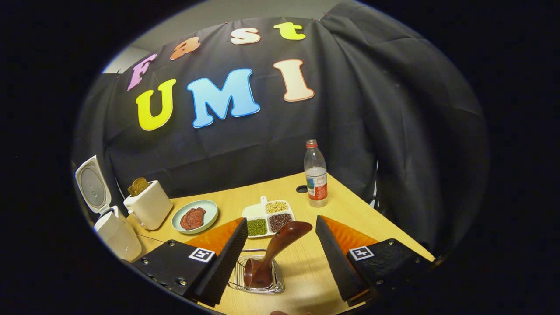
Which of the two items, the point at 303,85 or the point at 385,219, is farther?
the point at 303,85

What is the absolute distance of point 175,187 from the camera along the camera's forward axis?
63.7 cm

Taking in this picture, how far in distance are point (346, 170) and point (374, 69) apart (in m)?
0.65

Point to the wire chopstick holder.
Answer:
[278, 285]

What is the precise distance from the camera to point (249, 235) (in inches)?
12.44

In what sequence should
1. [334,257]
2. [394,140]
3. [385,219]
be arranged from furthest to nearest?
[394,140], [385,219], [334,257]

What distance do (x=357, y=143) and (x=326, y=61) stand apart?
57.4 cm

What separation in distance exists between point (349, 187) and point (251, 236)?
61.2 centimetres

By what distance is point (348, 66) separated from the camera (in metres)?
0.55

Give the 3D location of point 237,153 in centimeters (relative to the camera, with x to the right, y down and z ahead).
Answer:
(-21.7, -3.3, 66.7)

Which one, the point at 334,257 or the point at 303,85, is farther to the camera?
the point at 303,85

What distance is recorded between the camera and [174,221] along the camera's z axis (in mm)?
359

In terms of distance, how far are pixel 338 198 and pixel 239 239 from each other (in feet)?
1.27

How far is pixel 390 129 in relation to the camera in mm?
465

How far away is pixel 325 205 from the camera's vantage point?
39.9 cm

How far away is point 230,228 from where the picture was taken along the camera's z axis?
0.11 m

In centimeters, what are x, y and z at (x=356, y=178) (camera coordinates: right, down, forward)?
(40.8, 11.4, 68.0)

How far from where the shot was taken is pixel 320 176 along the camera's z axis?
36.7cm
